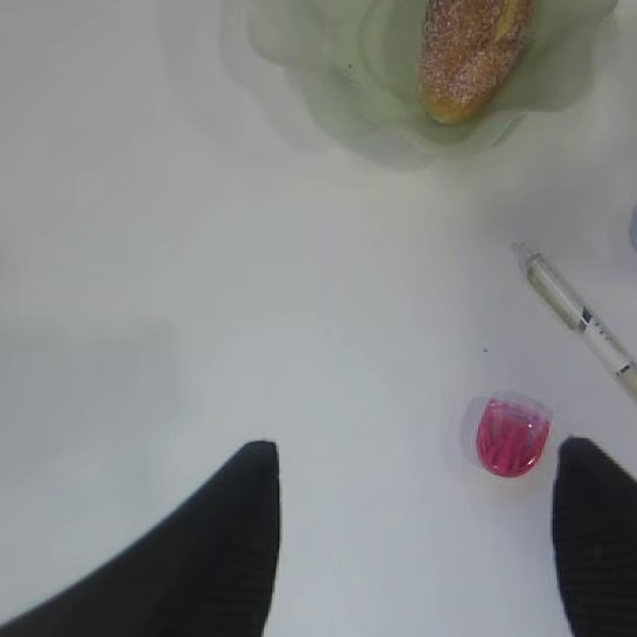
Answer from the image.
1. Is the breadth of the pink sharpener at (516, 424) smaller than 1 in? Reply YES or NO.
NO.
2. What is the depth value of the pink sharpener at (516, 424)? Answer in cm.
38.4 cm, roughly.
